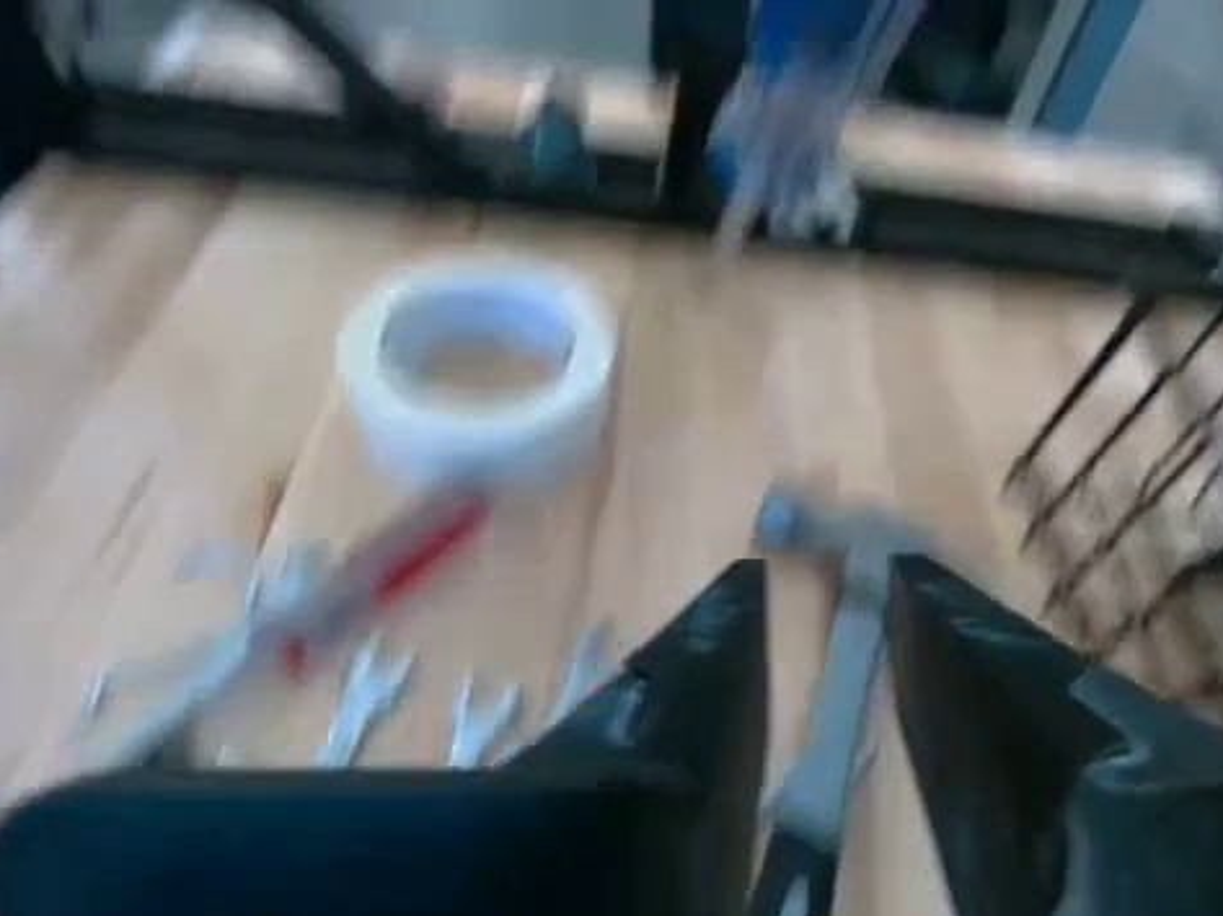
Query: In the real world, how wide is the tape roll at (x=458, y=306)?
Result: 10.9cm
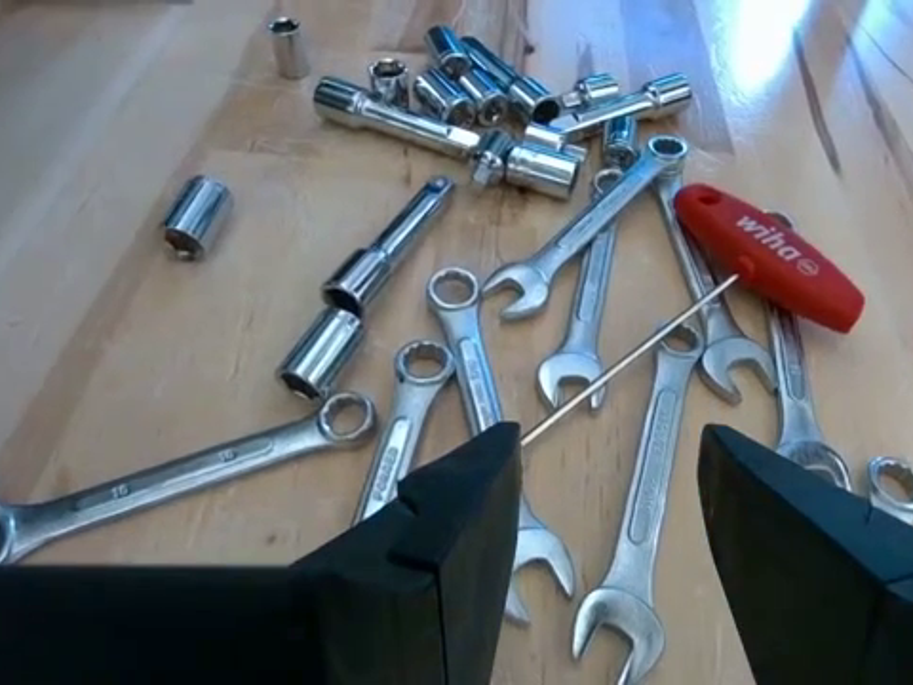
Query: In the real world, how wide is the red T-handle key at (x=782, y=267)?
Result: 2.5cm
